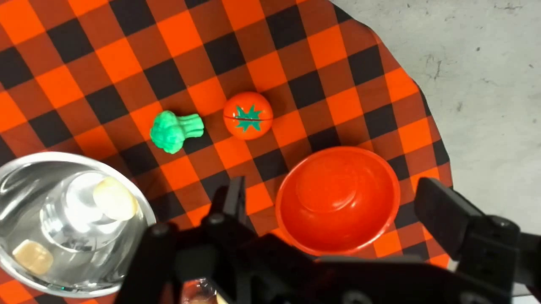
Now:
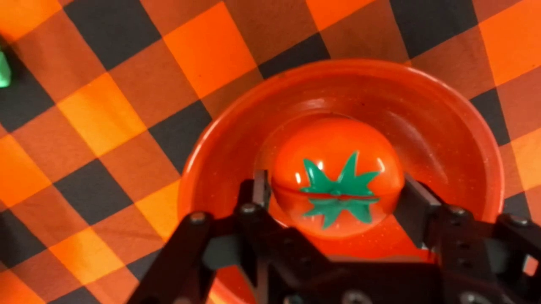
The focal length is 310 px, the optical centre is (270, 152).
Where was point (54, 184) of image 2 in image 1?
[200, 180]
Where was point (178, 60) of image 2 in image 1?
[274, 130]
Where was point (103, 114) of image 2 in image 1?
[234, 150]
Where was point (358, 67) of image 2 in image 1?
[352, 149]
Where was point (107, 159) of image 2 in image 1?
[230, 170]
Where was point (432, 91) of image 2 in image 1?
[376, 159]
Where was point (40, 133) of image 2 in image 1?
[202, 156]
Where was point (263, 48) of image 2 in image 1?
[311, 129]
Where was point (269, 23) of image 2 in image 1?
[316, 121]
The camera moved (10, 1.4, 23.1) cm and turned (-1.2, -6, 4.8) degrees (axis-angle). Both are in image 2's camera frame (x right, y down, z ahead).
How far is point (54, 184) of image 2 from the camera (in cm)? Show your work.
Same point in image 1: (200, 180)
Lens distortion: small
Without the rotation = (200, 180) rotated by (1.2, 6, -4.8) degrees = (236, 177)
Parallax in x = 236 - 54 = 182 px
Pixels from centre = 236 - 270 = -34 px
Depth = (focal length * move right - pixels from centre * move ahead) / parallax = (310 * 10 - (-34) * 23.1) / 182 = (3100 - (-785.4)) / 182 = 3885.4 / 182 = 21.3 cm
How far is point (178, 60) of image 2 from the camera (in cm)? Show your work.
Same point in image 1: (274, 130)
Lens distortion: small
Without the rotation = (274, 130) rotated by (1.2, 6, -4.8) degrees = (304, 122)
Parallax in x = 304 - 178 = 126 px
Pixels from centre = 304 - 270 = 34 px
Depth = (focal length * move right - pixels from centre * move ahead) / parallax = (310 * 10 - 34 * 23.1) / 126 = (3100 - 785.4) / 126 = 2314.6 / 126 = 18.4 cm
